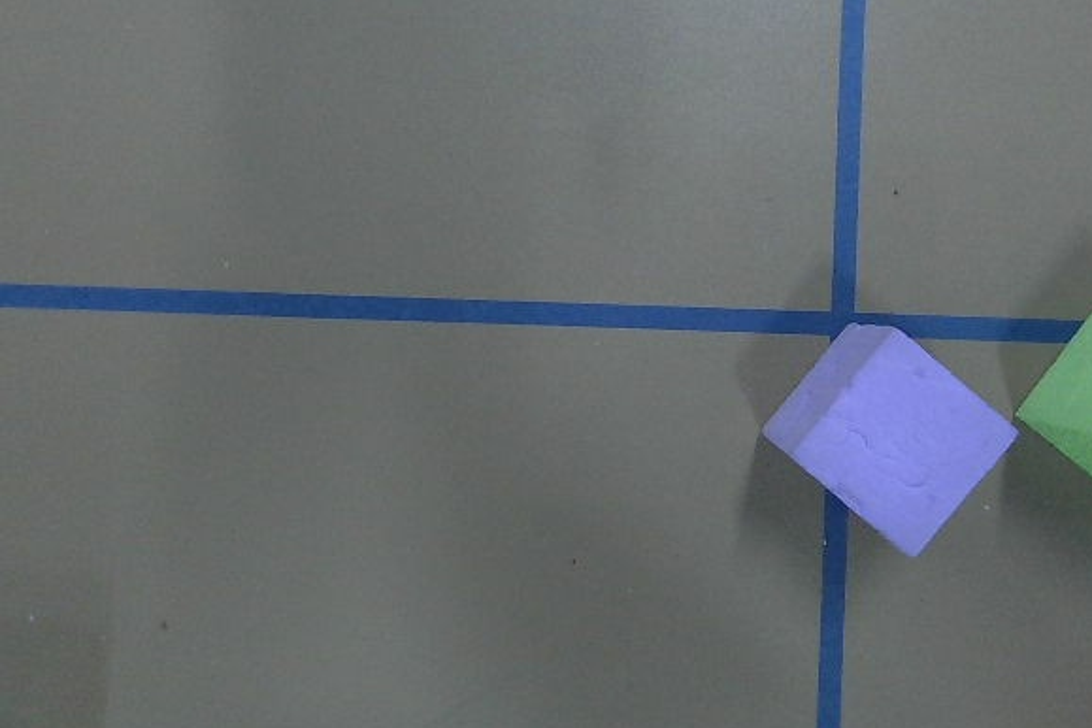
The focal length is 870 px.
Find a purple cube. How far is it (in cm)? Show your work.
Position in the image: (881, 425)
Edge pixels: (815, 368), (965, 495)
Size in pixels = √((965 − 815)² + (495 − 368)²) = 197 px
True size ≈ 7.2 cm
Distance from the camera = focal length × true size ÷ size in pixels = 870 × 7.2 ÷ 197 = 31.8 cm
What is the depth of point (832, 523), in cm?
36.8
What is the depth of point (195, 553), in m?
0.365
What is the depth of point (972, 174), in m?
0.371
